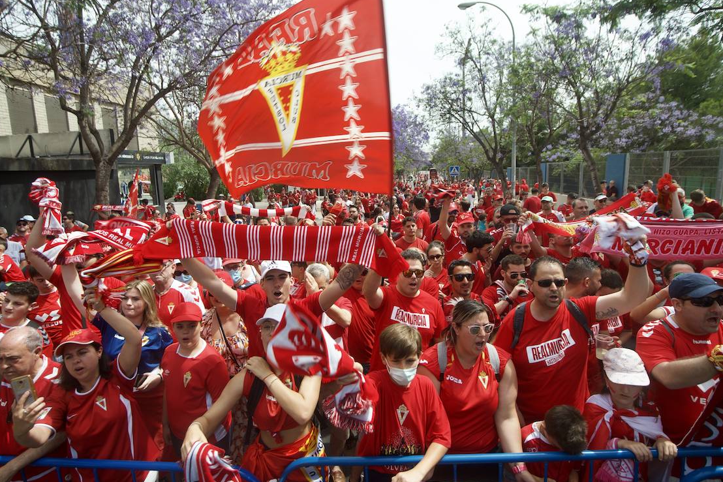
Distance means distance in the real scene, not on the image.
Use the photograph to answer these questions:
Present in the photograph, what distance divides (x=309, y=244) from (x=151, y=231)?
1206 mm

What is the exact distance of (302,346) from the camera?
7.58 feet

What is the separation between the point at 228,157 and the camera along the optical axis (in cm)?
307

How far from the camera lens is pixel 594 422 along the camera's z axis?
2.78m

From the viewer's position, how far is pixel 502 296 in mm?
4471

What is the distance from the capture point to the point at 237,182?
2.94 meters

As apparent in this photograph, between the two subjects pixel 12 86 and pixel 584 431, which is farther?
pixel 12 86

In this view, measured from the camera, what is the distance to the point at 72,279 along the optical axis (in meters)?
3.35

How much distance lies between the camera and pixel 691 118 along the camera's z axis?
2748cm

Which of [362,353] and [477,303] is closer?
[477,303]

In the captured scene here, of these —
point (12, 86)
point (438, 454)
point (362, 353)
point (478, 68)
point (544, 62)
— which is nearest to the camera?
point (438, 454)

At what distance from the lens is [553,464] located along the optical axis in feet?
9.01

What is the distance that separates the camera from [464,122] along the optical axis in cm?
2292

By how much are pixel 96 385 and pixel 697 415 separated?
12.0 feet

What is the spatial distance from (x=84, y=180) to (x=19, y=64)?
6986 millimetres

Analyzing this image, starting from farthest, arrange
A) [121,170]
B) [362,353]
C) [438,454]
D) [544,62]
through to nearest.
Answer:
[121,170] > [544,62] > [362,353] > [438,454]

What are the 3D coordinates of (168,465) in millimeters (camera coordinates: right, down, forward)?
(-1089, 1263, 2568)

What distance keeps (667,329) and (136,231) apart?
3405mm

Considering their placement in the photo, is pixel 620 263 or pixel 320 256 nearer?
pixel 320 256

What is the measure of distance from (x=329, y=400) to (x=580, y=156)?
101ft

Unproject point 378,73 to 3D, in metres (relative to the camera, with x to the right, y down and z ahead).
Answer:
(0.09, -0.97, 2.61)

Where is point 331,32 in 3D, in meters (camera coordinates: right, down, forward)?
(-0.19, -1.28, 2.75)

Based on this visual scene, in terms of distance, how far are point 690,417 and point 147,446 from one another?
3.34 meters
